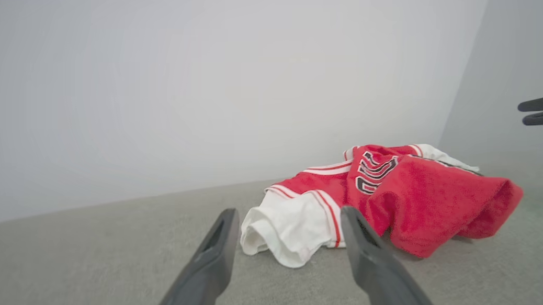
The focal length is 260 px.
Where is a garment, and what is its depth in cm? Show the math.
Pixel: (420, 194)
Edge pixels: (248, 213), (521, 191)
Apparent size = sqrt((521 - 248)^2 + (213 - 191)^2) = 274 px
Actual size: about 24.6 cm
Distance = focal length * actual size / apparent size = 260 * 24.6 / 274 = 23.3 cm
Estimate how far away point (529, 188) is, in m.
0.364
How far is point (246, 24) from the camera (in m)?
0.400
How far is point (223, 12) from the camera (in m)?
0.380
